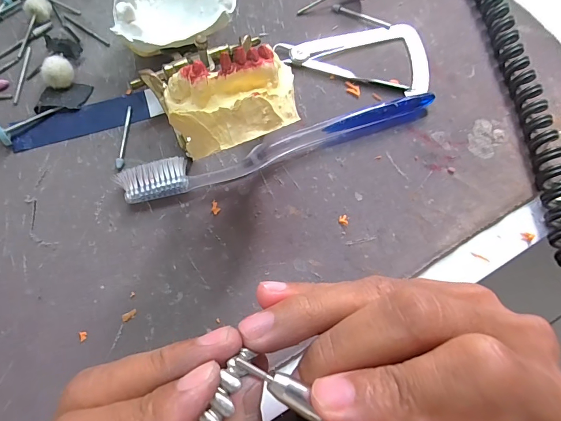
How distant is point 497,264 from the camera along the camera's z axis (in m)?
0.210

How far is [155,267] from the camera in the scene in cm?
18.3

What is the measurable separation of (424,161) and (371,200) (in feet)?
0.139

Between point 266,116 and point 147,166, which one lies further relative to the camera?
point 147,166

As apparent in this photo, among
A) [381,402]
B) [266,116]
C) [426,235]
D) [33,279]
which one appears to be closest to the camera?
[381,402]

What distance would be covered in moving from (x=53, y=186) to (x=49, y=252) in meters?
0.039

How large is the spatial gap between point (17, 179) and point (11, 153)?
0.059 feet

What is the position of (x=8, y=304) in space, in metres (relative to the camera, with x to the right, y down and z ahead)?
(-0.141, 0.049, 0.167)

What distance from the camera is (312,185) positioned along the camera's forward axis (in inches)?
8.28

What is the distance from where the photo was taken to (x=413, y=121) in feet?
0.762

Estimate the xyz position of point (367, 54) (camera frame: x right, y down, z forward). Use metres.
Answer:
(0.056, -0.103, 0.248)

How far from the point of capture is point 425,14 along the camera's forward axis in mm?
264

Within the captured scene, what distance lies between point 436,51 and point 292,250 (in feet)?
0.559

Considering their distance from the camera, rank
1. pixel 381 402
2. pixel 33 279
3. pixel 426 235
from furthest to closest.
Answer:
pixel 426 235
pixel 33 279
pixel 381 402

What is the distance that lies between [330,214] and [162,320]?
0.351 feet

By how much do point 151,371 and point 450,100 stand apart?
0.230m

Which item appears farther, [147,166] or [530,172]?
[530,172]

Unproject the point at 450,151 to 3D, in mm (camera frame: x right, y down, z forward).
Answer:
(98, -34, 227)

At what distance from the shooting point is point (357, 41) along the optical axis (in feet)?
0.817

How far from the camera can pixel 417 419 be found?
0.305 ft

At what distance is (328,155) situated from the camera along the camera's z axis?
0.717 ft

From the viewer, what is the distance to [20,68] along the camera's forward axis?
0.214 m

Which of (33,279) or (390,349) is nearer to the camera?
(390,349)
